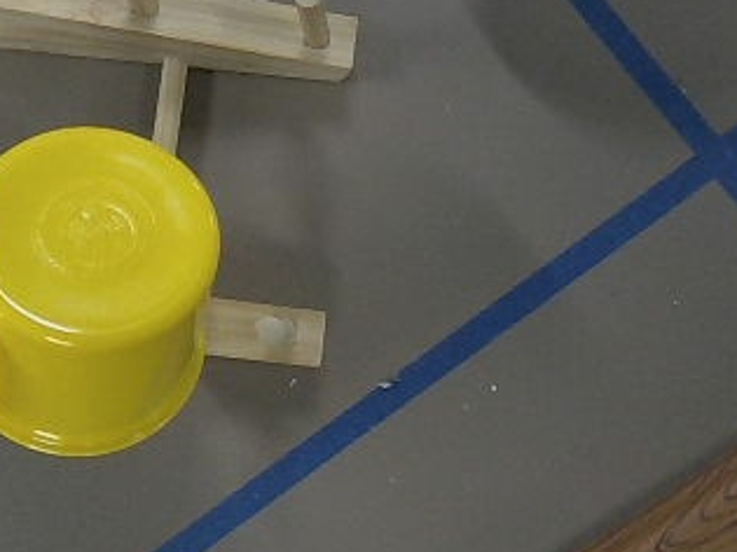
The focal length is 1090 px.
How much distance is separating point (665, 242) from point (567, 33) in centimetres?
7.9

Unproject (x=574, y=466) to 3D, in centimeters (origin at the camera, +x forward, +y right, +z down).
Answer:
(36.7, 6.7, 6.2)

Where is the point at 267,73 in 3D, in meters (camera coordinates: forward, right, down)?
(0.376, -0.035, -0.071)

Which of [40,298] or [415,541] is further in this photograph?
[415,541]

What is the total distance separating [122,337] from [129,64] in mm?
151

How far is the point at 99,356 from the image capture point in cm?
26.3

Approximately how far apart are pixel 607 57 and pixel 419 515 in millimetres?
168

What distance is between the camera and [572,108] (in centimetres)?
37.7

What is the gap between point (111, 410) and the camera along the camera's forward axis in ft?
0.965

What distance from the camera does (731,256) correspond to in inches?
14.69

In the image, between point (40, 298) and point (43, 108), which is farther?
point (43, 108)

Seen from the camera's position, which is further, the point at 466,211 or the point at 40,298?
the point at 466,211

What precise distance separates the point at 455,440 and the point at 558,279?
6.4 centimetres

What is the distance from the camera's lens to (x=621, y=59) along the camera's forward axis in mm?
378

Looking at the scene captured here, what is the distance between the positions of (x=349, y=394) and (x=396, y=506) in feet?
0.130

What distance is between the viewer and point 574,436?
1.208 ft

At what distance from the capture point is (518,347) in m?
0.371

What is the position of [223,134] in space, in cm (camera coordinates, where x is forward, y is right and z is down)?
(37.7, -5.1, -5.0)

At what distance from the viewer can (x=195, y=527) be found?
0.366 m

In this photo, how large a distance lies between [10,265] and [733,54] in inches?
9.95

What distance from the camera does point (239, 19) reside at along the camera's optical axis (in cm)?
35.2
